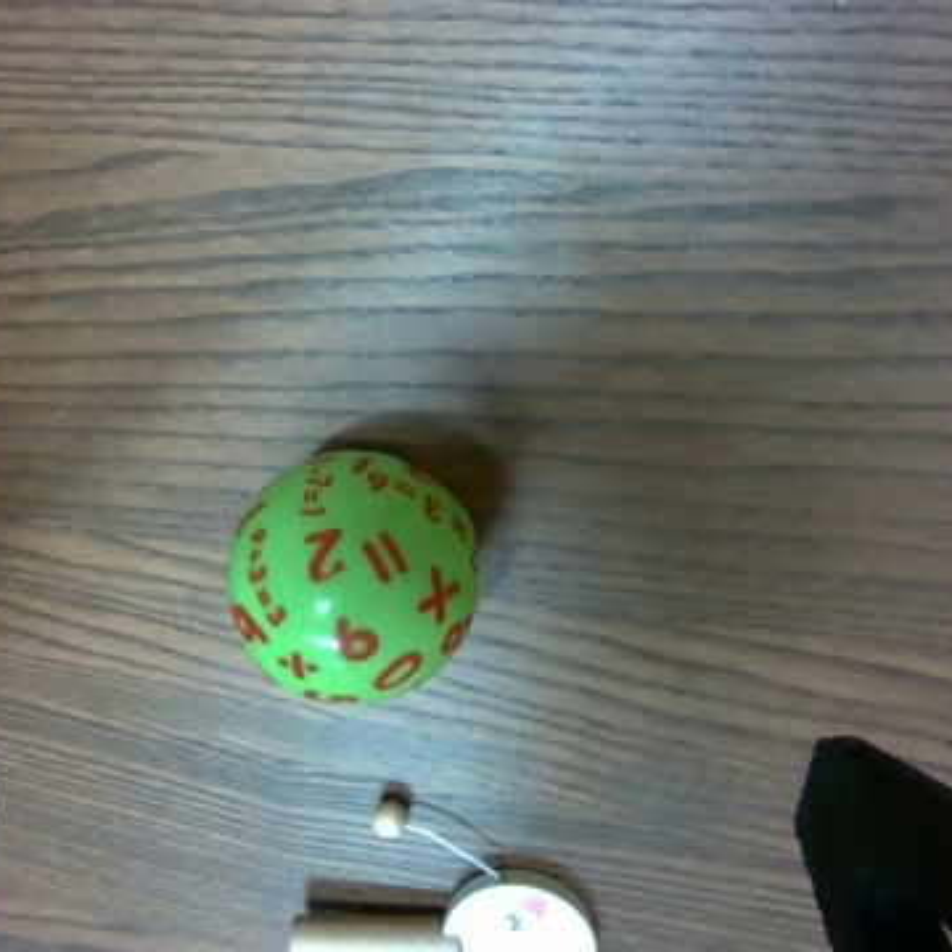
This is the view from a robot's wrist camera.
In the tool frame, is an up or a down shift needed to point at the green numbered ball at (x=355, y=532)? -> Go down.
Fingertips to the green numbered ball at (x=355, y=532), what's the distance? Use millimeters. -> Estimated at 105 mm.
